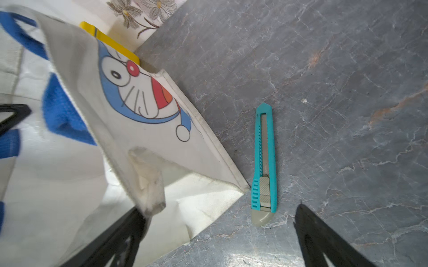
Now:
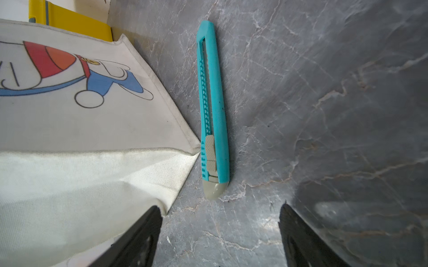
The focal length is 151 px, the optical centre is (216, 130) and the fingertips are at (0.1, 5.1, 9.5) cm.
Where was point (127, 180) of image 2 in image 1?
[180, 201]
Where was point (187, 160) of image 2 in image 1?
[233, 196]
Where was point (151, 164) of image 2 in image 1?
[206, 193]
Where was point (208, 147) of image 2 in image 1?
[263, 185]
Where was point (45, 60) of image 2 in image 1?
[159, 93]
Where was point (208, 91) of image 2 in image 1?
[263, 146]
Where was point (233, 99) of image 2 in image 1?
[282, 156]
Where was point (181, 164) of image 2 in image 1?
[227, 197]
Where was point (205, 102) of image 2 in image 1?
[260, 153]
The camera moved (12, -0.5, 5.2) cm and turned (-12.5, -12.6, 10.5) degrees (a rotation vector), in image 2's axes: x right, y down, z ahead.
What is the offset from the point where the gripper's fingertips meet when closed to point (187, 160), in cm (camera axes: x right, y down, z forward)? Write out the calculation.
Same point in image 1: (233, 196)
Lens distortion: small
With the camera's turn undone = (233, 196) rotated by (12.5, 12.6, -10.5) degrees = (275, 155)
Parallax in x = 275 - 187 = 88 px
Pixels from centre = 275 - 216 = 59 px
Depth = (focal length * move right - pixels from centre * move ahead) / parallax = (151 * 12 - 59 * 5.2) / 88 = (1812 - 306.8) / 88 = 1505.2 / 88 = 17.1 cm
Right of the camera: about -3.3 cm
Down from the camera: about 3.2 cm
Offset = (right, down, depth) - fingertips = (-3.3, 3.2, 17.1) - (0.1, 5.1, 9.5) = (-3.4, -1.9, 7.6) cm
Would the fingertips close on that exact spot? no
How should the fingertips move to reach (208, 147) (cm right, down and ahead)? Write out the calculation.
Same point in image 1: (263, 185)
Lens distortion: small
With the camera's turn undone = (263, 185) rotated by (12.5, 12.6, -10.5) degrees = (306, 141)
Parallax in x = 306 - 208 = 98 px
Pixels from centre = 306 - 216 = 90 px
Depth = (focal length * move right - pixels from centre * move ahead) / parallax = (151 * 12 - 90 * 5.2) / 98 = (1812 - 468) / 98 = 1344 / 98 = 13.7 cm
Right of the camera = (x - centre x) * depth / focal length = (208 - 216) * 13.7 / 151 = -0.7 cm
Down from the camera = (y - centre y) * depth / focal length = (147 - 130) * 13.7 / 151 = 1.5 cm
Offset = (right, down, depth) - fingertips = (-0.7, 1.5, 13.7) - (0.1, 5.1, 9.5) = (-0.8, -3.6, 4.2) cm
Would the fingertips close on that exact spot? no
